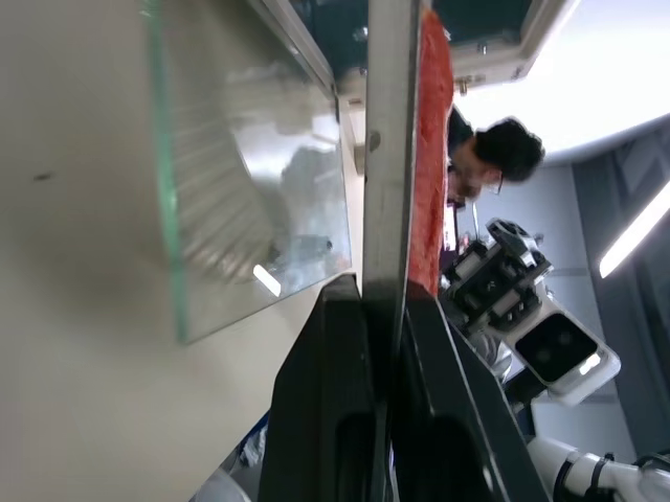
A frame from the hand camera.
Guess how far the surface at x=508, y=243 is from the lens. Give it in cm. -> 28.3 centimetres.
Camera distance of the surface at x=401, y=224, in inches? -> 2.6 inches.
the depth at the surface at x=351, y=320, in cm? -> 6.9 centimetres.
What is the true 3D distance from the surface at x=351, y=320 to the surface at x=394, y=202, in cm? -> 2.1 centimetres.
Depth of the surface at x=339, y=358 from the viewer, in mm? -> 62 millimetres.
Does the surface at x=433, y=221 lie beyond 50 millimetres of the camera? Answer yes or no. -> Yes.
